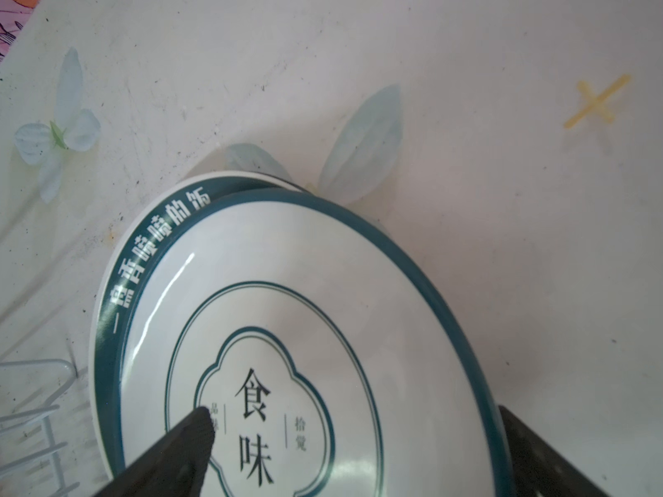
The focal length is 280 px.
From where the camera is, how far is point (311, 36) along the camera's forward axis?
0.497 feet

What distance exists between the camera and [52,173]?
0.799 feet

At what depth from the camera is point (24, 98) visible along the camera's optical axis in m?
0.265

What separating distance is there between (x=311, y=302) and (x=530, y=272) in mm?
88

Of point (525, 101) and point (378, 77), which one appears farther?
point (378, 77)

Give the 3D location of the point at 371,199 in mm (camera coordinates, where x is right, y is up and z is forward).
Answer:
(20, 21, 133)

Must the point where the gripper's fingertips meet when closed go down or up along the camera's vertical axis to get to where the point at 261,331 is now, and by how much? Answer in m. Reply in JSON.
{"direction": "up", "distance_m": 0.021}

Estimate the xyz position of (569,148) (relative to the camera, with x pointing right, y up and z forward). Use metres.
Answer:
(0.091, 0.036, 0.102)

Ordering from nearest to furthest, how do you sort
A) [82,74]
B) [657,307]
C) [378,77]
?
[657,307] < [378,77] < [82,74]

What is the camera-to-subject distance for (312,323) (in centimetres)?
11.2

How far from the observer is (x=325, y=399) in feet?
0.360

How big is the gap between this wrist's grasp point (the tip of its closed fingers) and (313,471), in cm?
3.8

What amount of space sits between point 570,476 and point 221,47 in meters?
0.233

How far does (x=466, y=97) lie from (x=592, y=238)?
0.072m

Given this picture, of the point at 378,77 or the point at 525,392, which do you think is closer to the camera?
the point at 525,392

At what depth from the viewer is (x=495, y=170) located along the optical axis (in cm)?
11.2

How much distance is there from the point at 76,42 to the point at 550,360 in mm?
365

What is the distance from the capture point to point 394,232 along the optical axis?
127 millimetres

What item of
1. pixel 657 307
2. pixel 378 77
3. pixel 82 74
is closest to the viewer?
pixel 657 307

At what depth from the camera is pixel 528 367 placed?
0.103 m

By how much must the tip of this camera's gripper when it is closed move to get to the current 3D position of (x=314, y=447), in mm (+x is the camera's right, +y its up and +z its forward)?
(-11, -21, 20)

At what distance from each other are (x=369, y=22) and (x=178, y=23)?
0.132 m

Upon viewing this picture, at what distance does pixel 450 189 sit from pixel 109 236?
9.06 inches

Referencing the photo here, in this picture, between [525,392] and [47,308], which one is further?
[47,308]

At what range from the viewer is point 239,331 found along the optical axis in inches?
5.07

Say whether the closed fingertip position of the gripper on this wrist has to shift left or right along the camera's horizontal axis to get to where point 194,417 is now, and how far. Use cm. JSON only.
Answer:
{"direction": "left", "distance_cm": 4.6}

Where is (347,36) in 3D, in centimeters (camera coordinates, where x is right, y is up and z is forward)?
(0.9, 9.8, 14.3)
